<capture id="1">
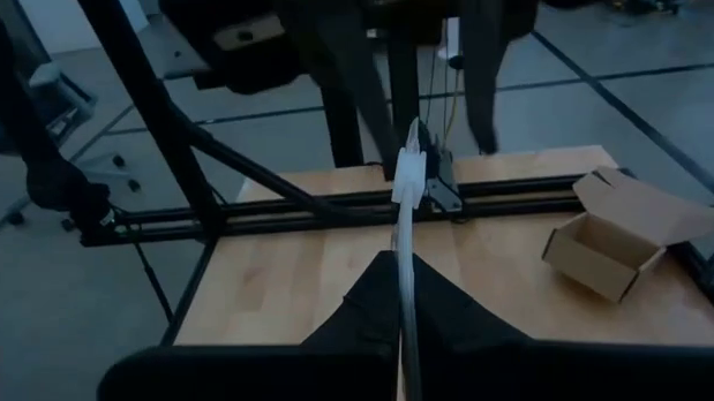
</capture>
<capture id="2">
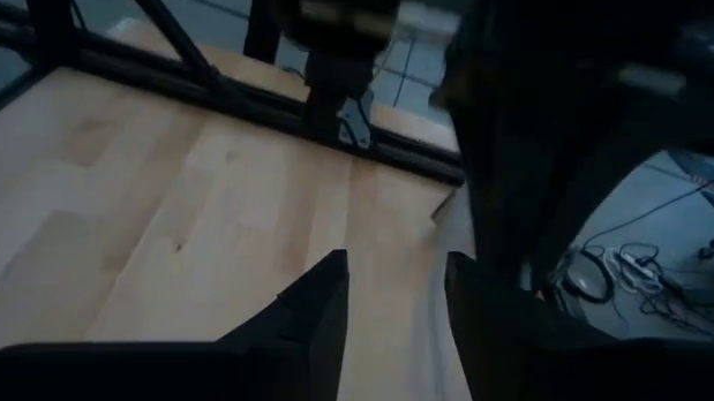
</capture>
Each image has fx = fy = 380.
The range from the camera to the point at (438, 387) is 383 mm.
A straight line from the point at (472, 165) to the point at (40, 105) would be 540 mm long.
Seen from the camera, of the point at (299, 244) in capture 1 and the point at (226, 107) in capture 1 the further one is the point at (226, 107) in capture 1.
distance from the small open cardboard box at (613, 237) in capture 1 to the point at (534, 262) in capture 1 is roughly 109 mm
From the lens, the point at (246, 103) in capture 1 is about 2868 mm away.
